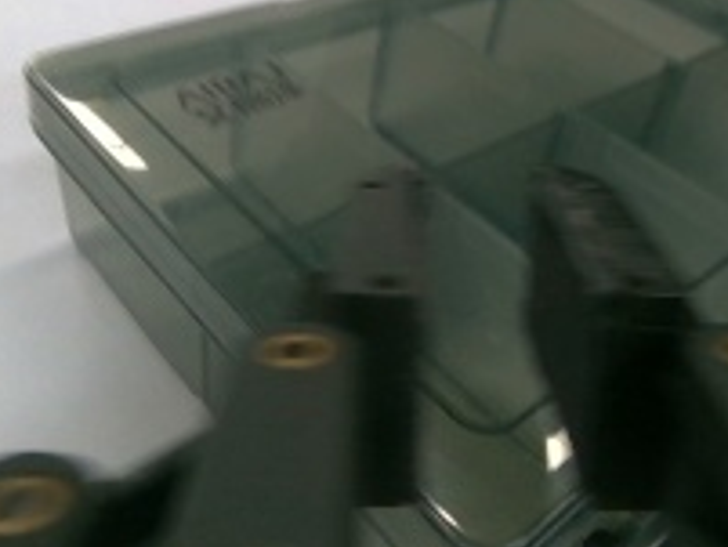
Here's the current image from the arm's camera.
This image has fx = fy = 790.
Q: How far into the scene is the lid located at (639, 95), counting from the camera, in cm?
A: 19.4 centimetres
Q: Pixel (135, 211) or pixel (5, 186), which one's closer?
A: pixel (135, 211)
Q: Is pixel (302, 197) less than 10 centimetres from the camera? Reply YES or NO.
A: NO
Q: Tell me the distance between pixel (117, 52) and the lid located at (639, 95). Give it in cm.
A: 12.6 centimetres
